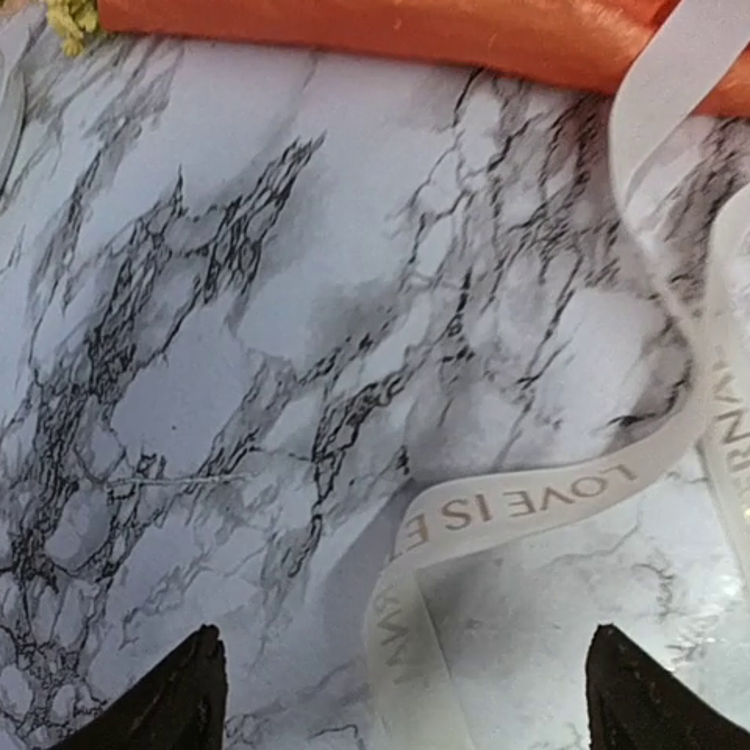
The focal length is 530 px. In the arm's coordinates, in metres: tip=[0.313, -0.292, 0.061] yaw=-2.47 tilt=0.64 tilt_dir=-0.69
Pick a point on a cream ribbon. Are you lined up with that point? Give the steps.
Cream ribbon: at (463, 516)
Spot straight below the gripper: (431, 607)
Error right in the image ≈ 0.010 m
Error up in the image ≈ 0.027 m
Image right, in the arm's axes = (cos(yaw), sin(yaw)) = (cos(-2.47), sin(-2.47)) = (-0.783, -0.622)
Image up, in the arm's axes = (-sin(yaw), cos(yaw)) = (0.622, -0.783)
Move = error right × image right + error up × image up = 0.010 × (-0.783, -0.622) + 0.027 × (0.622, -0.783) = (0.009, -0.027) m
New position = tip + move = (0.313, -0.292) + (0.009, -0.027) = (0.322, -0.319) m
Distance to move = √(0.009² + (-0.027)²) = 0.028 m
Lined up (within 0.02 m)? 0.028 ≥ 0.02, so no
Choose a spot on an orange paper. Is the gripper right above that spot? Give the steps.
Orange paper: at (561, 42)
Spot straight below the gripper: (431, 607)
Error right in the image ≈ 0.048 m
Error up in the image ≈ 0.155 m
Image right, in the arm's axes = (cos(yaw), sin(yaw)) = (cos(-2.47), sin(-2.47)) = (-0.783, -0.622)
Image up, in the arm's axes = (-sin(yaw), cos(yaw)) = (0.622, -0.783)
Move = error right × image right + error up × image up = 0.048 × (-0.783, -0.622) + 0.155 × (0.622, -0.783) = (0.059, -0.151) m
New position = tip + move = (0.313, -0.292) + (0.059, -0.151) = (0.372, -0.443) m
Distance to move = √(0.059² + (-0.151)²) = 0.162 m
Lined up (within 0.02 m)? 0.162 ≥ 0.02, so no
